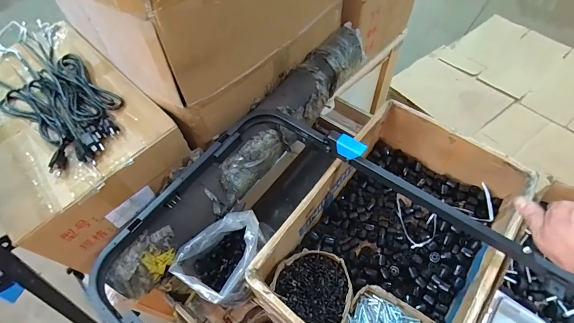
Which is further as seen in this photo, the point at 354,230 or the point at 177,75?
the point at 354,230

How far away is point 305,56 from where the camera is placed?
2.810ft

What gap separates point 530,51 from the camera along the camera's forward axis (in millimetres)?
1932

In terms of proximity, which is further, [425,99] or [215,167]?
[425,99]

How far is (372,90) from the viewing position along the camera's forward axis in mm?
1358

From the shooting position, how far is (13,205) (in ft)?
1.922

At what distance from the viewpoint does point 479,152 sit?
70.0 centimetres

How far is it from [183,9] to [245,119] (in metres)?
0.250

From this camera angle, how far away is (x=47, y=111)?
67.6 centimetres

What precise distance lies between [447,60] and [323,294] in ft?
5.756

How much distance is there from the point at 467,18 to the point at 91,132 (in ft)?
8.386

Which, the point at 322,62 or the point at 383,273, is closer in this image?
the point at 383,273

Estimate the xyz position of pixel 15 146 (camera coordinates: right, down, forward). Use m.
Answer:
(-0.552, -0.031, 0.656)

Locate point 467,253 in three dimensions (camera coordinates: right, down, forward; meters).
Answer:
(0.389, 0.197, 0.696)

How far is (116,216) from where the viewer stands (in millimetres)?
672

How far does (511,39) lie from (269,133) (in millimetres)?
2028

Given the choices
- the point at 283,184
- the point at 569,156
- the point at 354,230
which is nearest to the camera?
the point at 354,230

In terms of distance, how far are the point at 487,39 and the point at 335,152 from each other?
1898mm

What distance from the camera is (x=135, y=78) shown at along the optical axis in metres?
0.694

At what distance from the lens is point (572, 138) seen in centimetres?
158.6

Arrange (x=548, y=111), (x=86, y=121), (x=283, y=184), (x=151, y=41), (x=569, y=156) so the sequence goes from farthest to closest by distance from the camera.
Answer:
(x=548, y=111)
(x=569, y=156)
(x=283, y=184)
(x=86, y=121)
(x=151, y=41)

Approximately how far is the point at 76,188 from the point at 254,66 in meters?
0.426

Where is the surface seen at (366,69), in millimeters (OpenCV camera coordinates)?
(281, -323, 1140)
